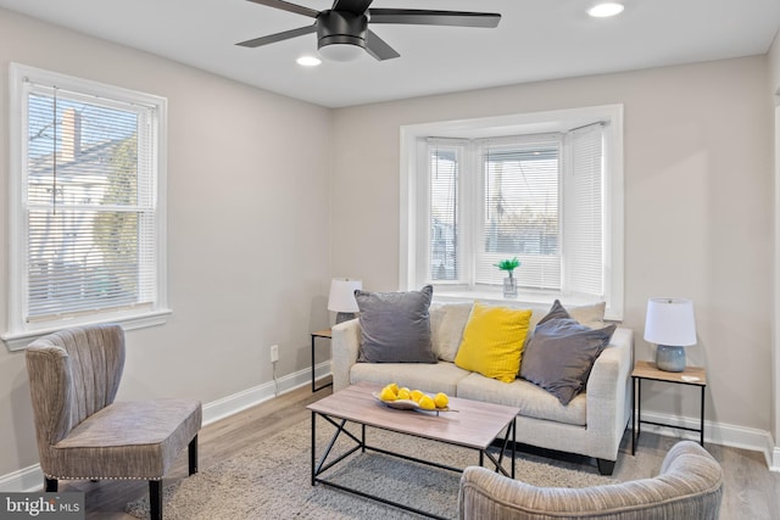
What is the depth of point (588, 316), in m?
3.703
